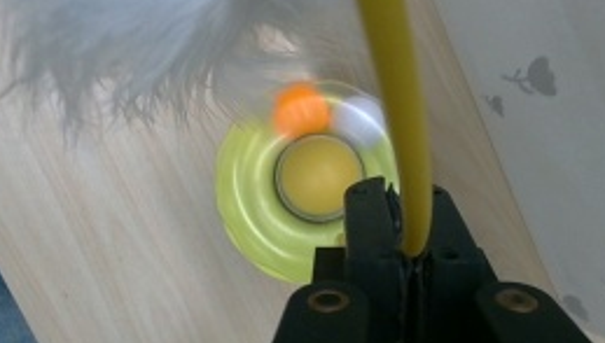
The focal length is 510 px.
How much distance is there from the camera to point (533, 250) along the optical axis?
0.985 feet

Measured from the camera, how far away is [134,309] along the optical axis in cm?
28.6

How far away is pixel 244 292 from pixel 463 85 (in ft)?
0.581

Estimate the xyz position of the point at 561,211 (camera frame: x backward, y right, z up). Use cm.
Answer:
(-25.0, 13.4, -2.0)

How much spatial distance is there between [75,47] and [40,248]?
10.9 centimetres

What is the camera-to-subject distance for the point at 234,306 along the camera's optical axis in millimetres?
289

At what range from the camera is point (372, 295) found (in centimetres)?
8.2

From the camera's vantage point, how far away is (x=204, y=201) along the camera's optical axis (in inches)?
11.37

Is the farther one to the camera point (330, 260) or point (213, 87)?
point (213, 87)

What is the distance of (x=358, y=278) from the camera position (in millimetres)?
82

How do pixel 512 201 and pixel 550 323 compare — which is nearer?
pixel 550 323

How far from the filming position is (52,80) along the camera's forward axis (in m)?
0.285

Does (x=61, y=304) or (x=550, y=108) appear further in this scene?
(x=61, y=304)

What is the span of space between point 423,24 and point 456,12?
2.9 cm

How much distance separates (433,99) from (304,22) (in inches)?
3.43

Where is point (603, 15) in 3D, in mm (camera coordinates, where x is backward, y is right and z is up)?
(-169, 105, 54)

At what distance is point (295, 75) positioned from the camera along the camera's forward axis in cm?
28.8

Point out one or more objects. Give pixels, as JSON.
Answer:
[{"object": "orange ball", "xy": [300, 110]}]
